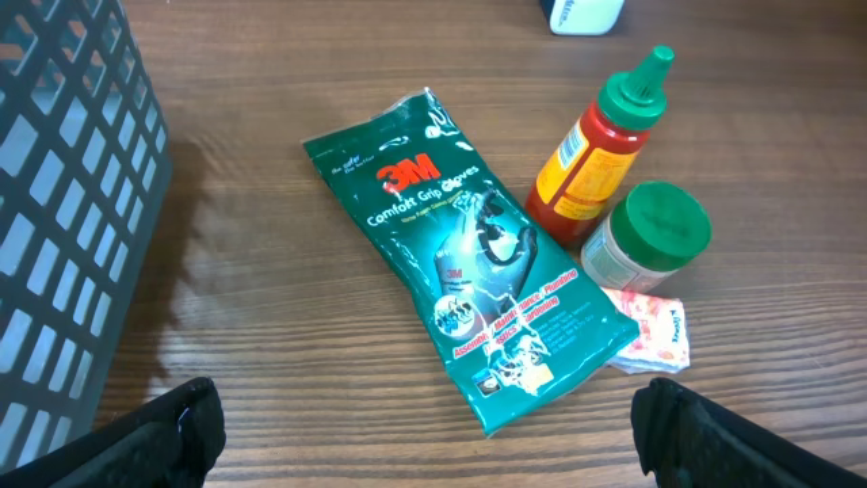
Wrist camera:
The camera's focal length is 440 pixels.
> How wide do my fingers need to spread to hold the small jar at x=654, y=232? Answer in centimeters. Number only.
6.2
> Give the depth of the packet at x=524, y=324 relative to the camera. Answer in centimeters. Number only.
32.1
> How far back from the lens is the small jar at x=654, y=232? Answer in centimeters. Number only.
30.8
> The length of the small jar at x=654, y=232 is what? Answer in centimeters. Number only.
9.3
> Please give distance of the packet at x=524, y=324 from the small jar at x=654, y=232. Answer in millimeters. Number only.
112
